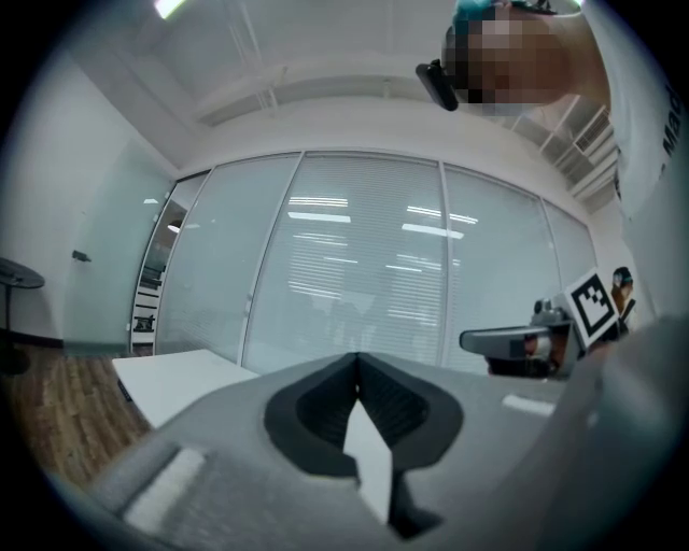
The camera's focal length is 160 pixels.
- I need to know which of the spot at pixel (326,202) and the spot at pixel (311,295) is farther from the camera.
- The spot at pixel (326,202)
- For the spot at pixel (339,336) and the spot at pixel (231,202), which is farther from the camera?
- The spot at pixel (231,202)
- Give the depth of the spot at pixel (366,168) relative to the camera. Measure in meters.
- Approximately 1.126 metres
